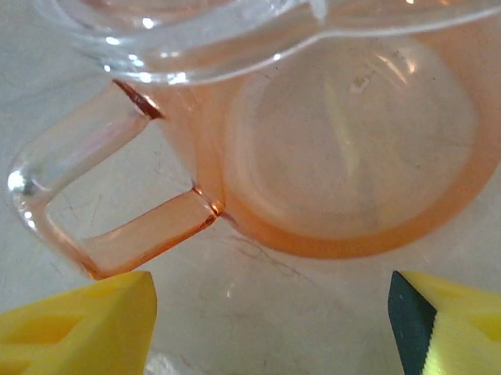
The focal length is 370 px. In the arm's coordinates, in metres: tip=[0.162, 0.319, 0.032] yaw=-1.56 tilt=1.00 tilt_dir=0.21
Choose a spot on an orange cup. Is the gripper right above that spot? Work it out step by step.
Orange cup: pixel (365, 139)
Spot straight below the gripper: (294, 300)
Gap right in the picture ≈ 0.028 m
Gap up in the picture ≈ 0.051 m
Picture right, in the arm's axes = (cos(yaw), sin(yaw)) = (cos(-1.56), sin(-1.56)) = (0.011, -1.000)
Picture up, in the arm's axes = (-sin(yaw), cos(yaw)) = (1.000, 0.011)
Move = gap right × picture right + gap up × picture up = 0.028 × (0.011, -1.000) + 0.051 × (1.000, 0.011) = (0.051, -0.027) m
New position = tip + move = (0.162, 0.319) + (0.051, -0.027) = (0.213, 0.292) m
Length of the move = √(0.051² + (-0.027)²) = 0.058 m
Lined up (within 0.02 m)? 0.058 ≥ 0.02, so no
